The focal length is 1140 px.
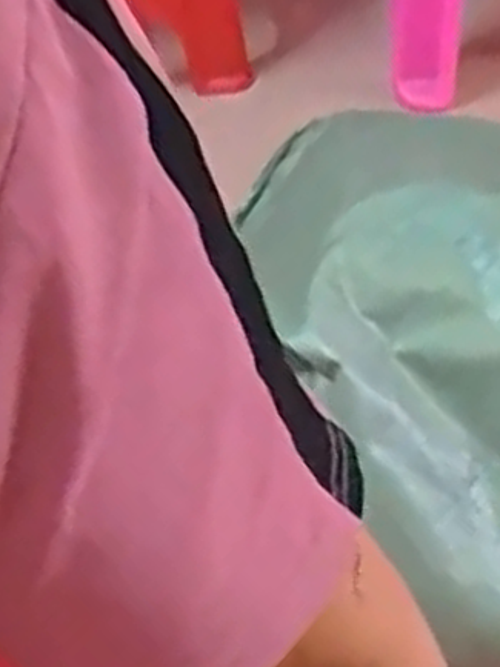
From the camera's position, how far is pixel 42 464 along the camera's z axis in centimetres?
20.5

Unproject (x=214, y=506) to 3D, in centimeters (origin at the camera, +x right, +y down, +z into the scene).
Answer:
(-0.7, 3.7, 24.5)

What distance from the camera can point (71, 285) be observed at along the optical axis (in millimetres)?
188

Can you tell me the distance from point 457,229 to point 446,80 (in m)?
0.58

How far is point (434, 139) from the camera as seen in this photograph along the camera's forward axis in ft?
3.03

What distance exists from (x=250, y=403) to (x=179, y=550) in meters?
0.04

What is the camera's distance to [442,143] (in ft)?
3.02

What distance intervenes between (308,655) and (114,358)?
0.600ft

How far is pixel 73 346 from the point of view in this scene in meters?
0.19

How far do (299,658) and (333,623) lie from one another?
0.054 feet

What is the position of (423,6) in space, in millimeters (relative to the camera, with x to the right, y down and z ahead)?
(208, -389, 1363)

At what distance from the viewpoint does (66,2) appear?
189 mm

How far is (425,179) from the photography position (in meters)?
0.89

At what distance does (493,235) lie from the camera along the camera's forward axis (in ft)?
2.77

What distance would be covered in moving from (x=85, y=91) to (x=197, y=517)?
94 millimetres

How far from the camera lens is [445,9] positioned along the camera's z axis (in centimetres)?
135.4

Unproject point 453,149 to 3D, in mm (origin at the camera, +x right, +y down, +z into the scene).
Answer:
(163, -147, 909)
